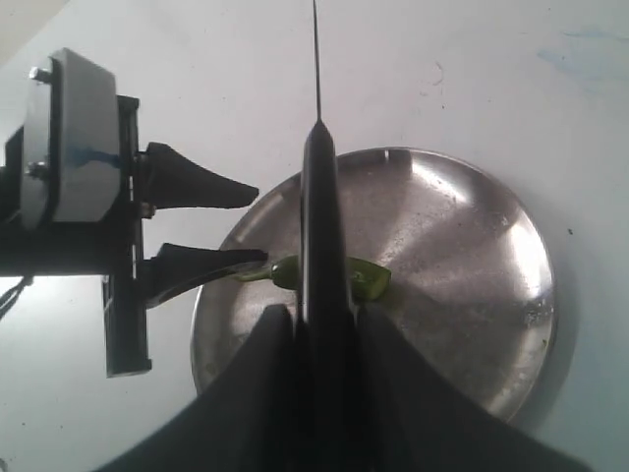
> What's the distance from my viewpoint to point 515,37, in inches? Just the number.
18.9
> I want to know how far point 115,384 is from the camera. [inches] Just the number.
15.2
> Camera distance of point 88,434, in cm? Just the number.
36.7
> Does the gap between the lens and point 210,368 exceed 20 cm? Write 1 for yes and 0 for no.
1
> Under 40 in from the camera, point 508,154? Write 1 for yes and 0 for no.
1
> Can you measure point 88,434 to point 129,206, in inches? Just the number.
8.0
